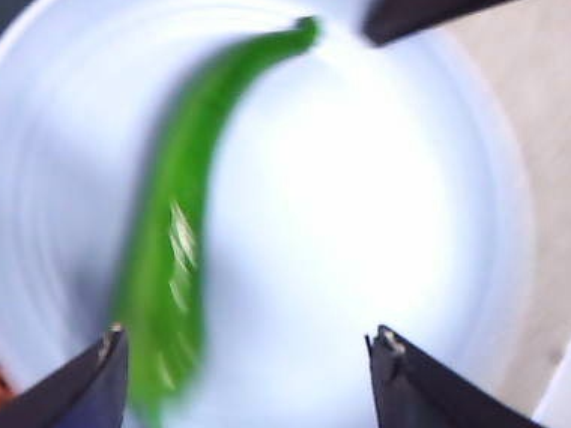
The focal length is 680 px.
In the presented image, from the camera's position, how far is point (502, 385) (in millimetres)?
350

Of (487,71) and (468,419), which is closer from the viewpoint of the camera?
(468,419)

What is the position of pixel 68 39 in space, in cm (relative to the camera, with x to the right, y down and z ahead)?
(-7.9, -6.4, 24.7)

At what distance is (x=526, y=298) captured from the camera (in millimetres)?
366

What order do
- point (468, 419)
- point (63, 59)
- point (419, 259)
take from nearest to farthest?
point (468, 419)
point (63, 59)
point (419, 259)

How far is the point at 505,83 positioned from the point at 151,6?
236 millimetres

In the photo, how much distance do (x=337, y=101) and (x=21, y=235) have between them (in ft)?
0.481

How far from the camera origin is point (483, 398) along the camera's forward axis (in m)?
0.101

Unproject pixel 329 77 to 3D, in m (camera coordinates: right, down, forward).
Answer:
(0.020, -0.061, 0.304)

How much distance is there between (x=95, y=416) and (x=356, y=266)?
20.5cm

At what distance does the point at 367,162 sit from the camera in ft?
1.039

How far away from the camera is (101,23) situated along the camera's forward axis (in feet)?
0.824

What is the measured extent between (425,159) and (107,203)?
0.503 feet

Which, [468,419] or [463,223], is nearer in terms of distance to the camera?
[468,419]

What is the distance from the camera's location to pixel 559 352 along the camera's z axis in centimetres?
36.3

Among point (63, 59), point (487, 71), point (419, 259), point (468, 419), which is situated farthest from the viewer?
point (487, 71)

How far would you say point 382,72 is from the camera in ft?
0.976

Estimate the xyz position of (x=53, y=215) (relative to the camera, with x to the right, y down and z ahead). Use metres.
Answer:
(-0.087, 0.001, 0.251)

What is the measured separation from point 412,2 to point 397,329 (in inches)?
5.86

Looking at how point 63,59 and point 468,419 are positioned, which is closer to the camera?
point 468,419

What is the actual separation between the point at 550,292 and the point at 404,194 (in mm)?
108

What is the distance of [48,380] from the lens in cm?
10.4

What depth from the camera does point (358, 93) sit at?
309mm
